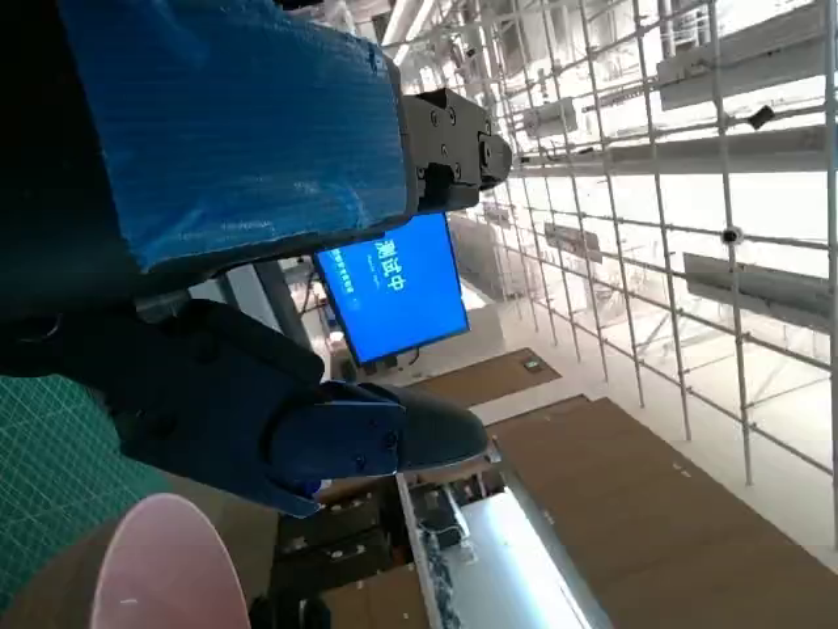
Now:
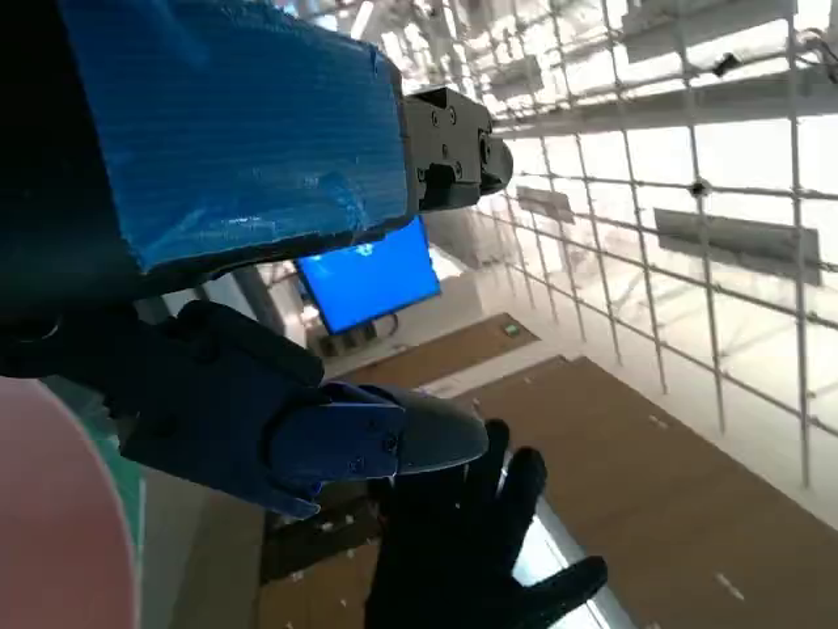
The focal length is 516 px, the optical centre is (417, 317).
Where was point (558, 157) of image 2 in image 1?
[588, 197]
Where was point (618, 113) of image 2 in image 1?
[651, 157]
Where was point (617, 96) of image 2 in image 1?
[650, 140]
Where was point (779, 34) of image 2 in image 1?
[817, 90]
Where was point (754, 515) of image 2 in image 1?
[782, 577]
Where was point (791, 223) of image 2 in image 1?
[826, 276]
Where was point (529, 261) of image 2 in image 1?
[554, 297]
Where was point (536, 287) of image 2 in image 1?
[559, 324]
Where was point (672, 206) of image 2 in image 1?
[702, 251]
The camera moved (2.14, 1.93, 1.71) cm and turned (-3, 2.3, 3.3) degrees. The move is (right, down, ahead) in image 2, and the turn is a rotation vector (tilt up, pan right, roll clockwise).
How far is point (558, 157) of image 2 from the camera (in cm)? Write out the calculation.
Match in image 1: (588, 197)
Lens distortion: small
With the camera's turn undone = (588, 197) rotated by (3, -2.3, -3.3) degrees = (560, 161)
Parallax in y = 161 - 157 = 4 px, too small to triangulate
Depth by eye ~ 392.7 cm
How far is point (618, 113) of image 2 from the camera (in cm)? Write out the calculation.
Match in image 1: (651, 157)
Lens distortion: small
With the camera's turn undone = (651, 157) rotated by (3, -2.3, -3.3) degrees = (620, 117)
Parallax in y = 117 - 113 = 4 px, too small to triangulate
Depth by eye ~ 309.1 cm
